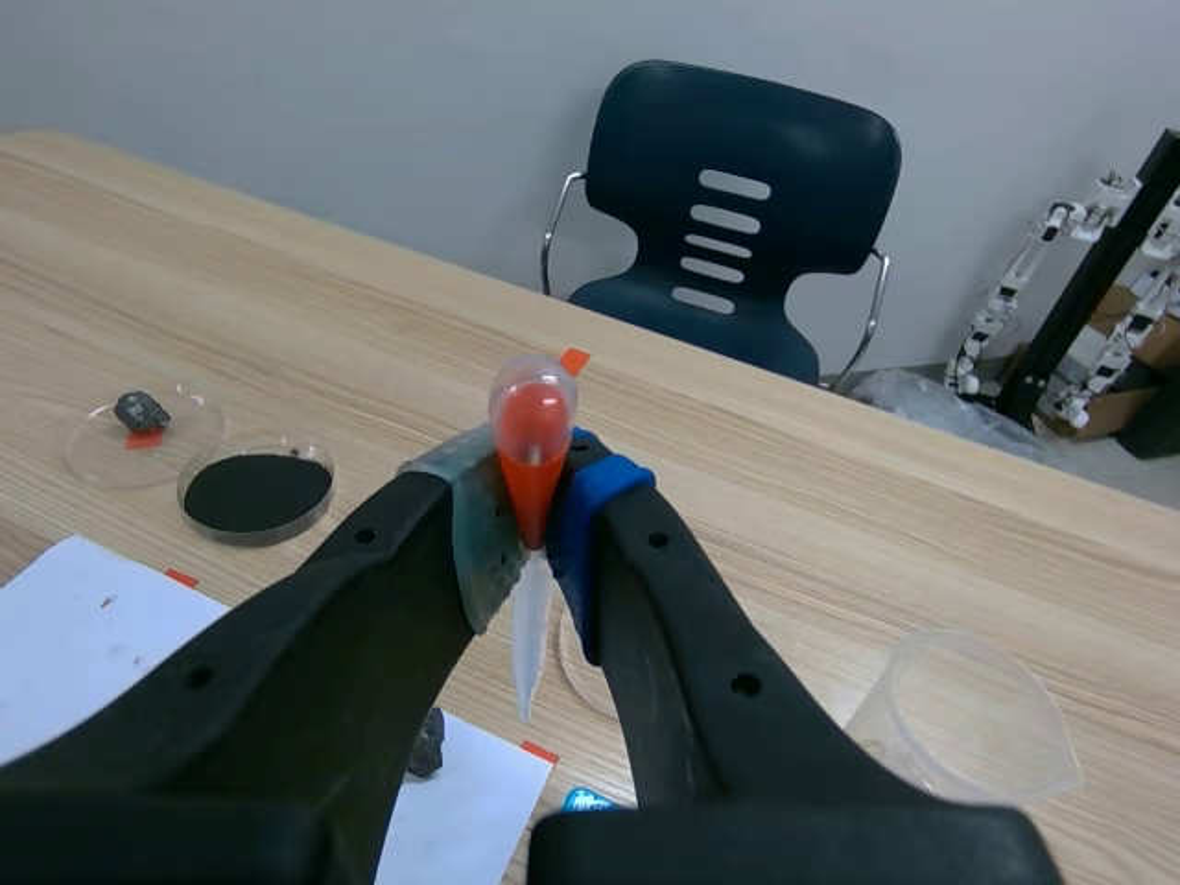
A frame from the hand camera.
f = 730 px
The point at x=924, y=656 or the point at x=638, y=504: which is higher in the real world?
the point at x=638, y=504
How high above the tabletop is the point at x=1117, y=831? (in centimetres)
approximately 0.0 cm
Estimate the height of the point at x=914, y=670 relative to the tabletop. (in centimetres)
approximately 8.6 cm
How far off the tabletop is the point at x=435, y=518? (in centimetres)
approximately 27.5 cm
